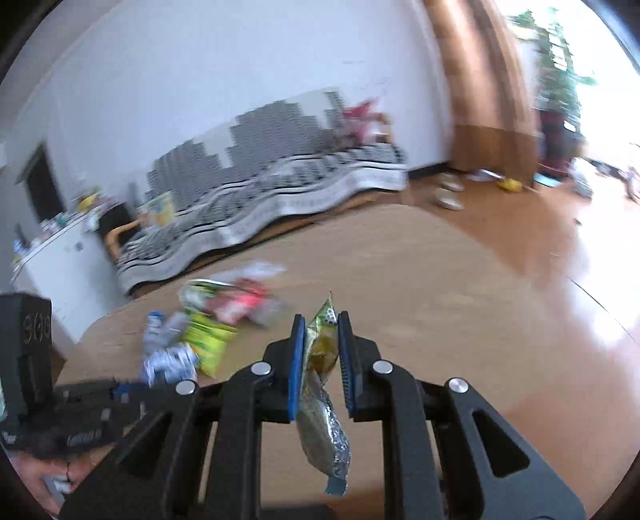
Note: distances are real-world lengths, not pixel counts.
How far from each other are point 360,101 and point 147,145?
1660 millimetres

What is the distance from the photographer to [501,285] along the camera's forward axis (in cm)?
25.8

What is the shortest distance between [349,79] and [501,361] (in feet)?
6.439

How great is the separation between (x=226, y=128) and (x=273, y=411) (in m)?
1.744

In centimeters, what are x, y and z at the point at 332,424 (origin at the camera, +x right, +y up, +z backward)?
(0.5, -6.8, -8.6)

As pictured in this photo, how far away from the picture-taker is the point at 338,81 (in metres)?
1.465

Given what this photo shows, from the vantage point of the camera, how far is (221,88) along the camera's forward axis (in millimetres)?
1314

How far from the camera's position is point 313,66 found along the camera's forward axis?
137.7cm

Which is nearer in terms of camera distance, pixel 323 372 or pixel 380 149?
pixel 323 372

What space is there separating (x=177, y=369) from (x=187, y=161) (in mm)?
1663

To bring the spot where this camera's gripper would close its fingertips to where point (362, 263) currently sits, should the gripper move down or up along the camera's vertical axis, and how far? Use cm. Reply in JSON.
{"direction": "up", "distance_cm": 3.5}

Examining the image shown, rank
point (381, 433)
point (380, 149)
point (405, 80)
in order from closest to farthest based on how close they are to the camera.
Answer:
point (381, 433) → point (380, 149) → point (405, 80)

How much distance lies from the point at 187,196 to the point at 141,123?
2.588 feet

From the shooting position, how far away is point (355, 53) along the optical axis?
4.488 feet

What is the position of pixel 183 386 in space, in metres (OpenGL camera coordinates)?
(-0.045, -0.041, -0.064)

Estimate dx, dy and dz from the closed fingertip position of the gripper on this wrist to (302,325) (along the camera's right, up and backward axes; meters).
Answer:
(-0.009, 0.008, 0.022)

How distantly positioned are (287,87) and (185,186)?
39.15 inches

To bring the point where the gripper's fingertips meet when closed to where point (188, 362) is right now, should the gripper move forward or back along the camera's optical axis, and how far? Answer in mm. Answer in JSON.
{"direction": "forward", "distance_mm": 37}

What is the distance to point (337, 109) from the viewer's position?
1416 millimetres

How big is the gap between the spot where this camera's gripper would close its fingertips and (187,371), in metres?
0.120

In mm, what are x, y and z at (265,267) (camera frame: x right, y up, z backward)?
(-106, -10, -457)

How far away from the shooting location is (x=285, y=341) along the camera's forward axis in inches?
3.76

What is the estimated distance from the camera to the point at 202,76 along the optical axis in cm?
123.3

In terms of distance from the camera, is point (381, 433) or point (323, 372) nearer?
point (323, 372)

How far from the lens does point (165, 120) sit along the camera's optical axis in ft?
4.282

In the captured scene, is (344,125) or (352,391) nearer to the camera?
(352,391)

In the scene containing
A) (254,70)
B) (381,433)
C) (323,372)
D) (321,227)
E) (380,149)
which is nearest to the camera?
(323,372)
